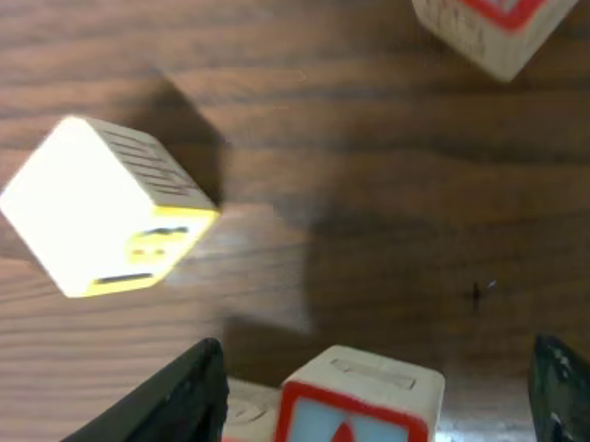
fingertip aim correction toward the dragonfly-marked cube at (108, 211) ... 5.7 cm to the left, 2.2 cm up
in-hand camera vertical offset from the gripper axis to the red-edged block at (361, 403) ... 0.4 cm down
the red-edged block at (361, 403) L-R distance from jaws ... 0.1 cm to the left
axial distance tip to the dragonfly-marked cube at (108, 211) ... 2.6 cm
